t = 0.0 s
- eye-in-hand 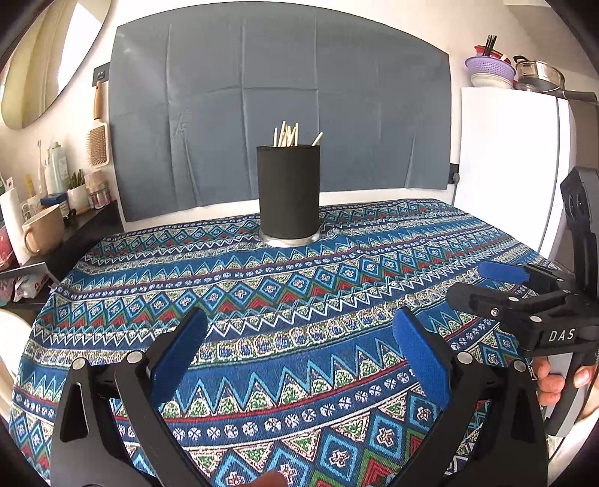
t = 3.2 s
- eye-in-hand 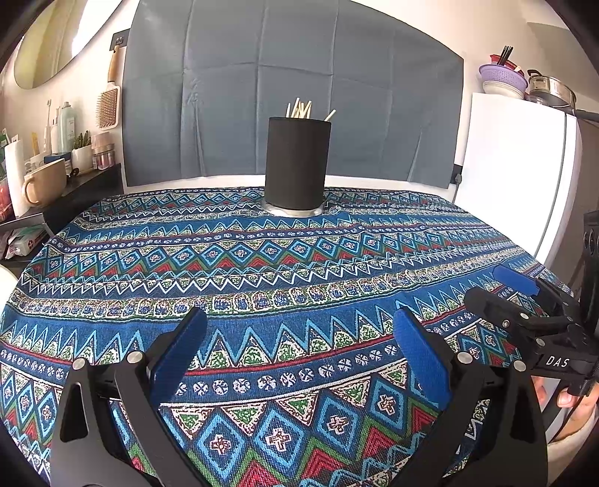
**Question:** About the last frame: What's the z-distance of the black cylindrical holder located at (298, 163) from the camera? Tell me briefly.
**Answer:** Approximately 0.350 meters.

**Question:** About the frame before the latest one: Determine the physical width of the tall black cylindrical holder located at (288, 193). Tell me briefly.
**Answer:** Approximately 0.100 meters.

